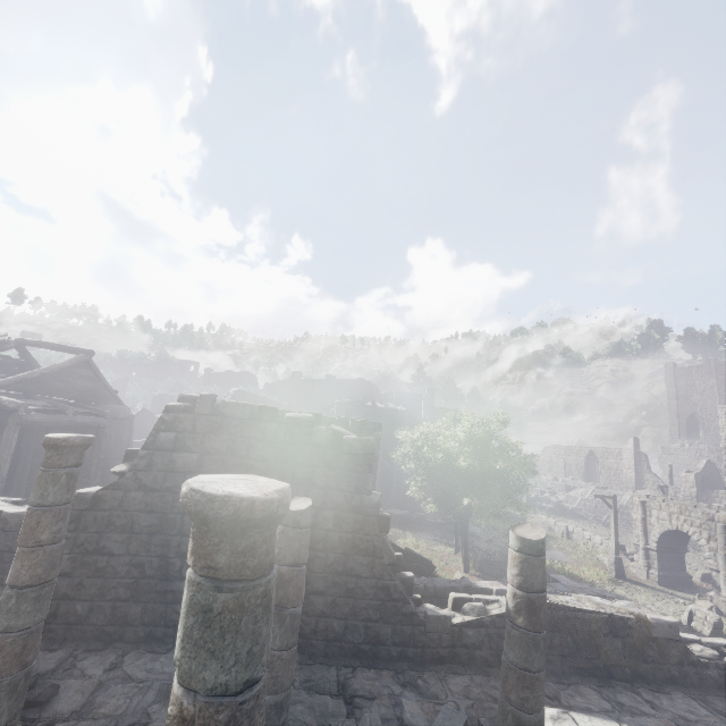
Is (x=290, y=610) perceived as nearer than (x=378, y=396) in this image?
Yes

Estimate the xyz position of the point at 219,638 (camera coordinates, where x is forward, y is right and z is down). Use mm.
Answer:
(1831, -724, 1388)

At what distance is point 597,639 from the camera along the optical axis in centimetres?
775

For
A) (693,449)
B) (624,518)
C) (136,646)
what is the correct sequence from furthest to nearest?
(693,449) > (624,518) > (136,646)

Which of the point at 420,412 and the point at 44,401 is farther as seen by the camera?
the point at 420,412

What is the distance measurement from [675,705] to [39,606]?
11.1m

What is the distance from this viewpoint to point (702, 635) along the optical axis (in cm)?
1496

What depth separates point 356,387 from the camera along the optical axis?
50031 mm

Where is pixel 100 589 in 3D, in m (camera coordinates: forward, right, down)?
(7.15, -5.17, 4.46)

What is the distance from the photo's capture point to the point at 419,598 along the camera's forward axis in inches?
318

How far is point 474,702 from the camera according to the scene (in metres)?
6.48

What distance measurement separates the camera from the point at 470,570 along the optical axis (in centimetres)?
1966

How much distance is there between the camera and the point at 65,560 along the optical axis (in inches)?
283

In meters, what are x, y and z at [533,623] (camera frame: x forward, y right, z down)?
(5.21, 2.45, 3.74)

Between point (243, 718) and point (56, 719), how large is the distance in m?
6.01

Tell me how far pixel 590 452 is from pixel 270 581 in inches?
2146

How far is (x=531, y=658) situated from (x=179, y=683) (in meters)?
5.36

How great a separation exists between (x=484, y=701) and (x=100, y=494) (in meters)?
8.39

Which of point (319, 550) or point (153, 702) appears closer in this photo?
point (153, 702)

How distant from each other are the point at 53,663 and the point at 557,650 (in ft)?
31.6

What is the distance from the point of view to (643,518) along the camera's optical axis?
23.1 meters

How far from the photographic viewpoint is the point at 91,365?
20078 mm

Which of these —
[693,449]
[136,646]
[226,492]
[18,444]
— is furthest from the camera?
[693,449]
